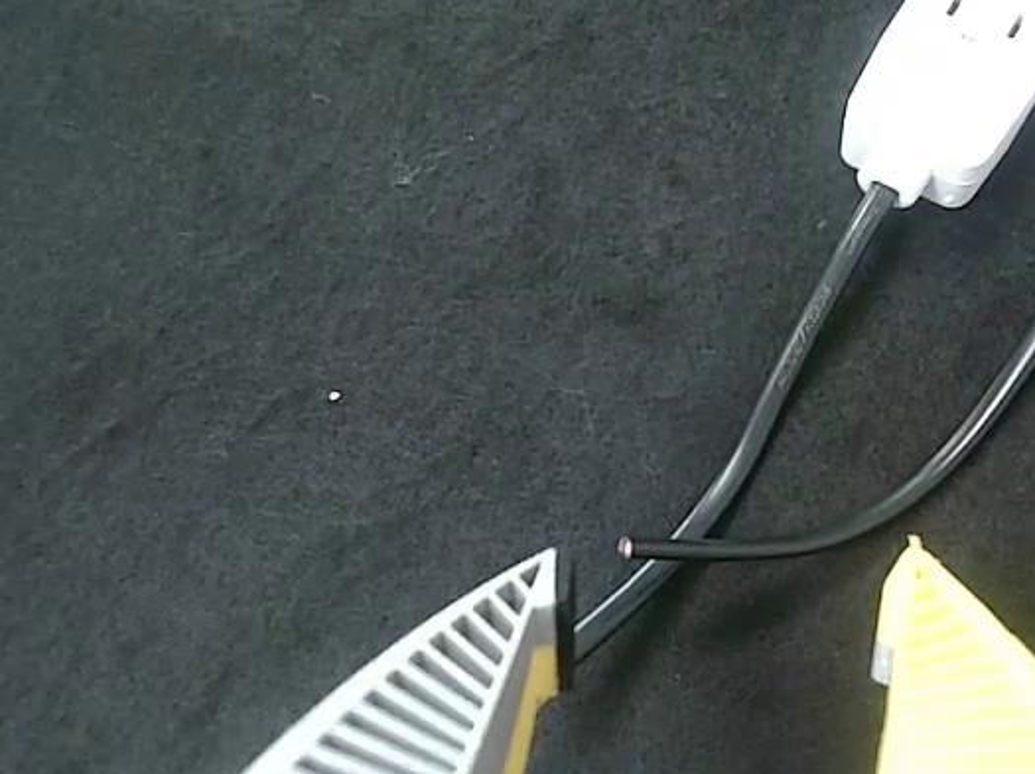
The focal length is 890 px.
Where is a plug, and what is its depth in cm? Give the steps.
Pixel: (961, 64)
Edge pixels: (889, 24), (1030, 107)
Size in the image = sqrt((1030 - 889)^2 + (107 - 24)^2) = 164 px
Real size ≈ 3.0 cm
Depth = focal length * real size / size in the image = 890 * 3.0 / 164 = 16.3 cm
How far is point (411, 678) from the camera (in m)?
0.100
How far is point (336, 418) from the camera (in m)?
0.179
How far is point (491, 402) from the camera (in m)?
0.175
